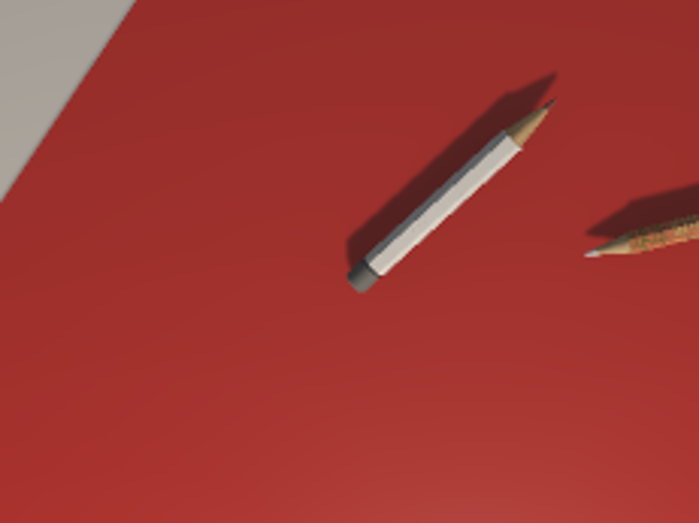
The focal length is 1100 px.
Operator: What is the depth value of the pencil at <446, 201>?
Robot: 40.3 cm
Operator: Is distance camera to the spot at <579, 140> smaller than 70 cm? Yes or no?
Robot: Yes
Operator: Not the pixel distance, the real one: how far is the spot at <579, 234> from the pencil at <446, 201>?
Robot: 5.3 cm
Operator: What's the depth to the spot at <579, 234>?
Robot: 41.0 cm
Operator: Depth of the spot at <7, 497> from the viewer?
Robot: 46.1 cm
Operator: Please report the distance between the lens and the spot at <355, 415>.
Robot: 43.8 cm
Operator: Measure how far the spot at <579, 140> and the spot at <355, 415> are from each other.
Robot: 13.9 cm
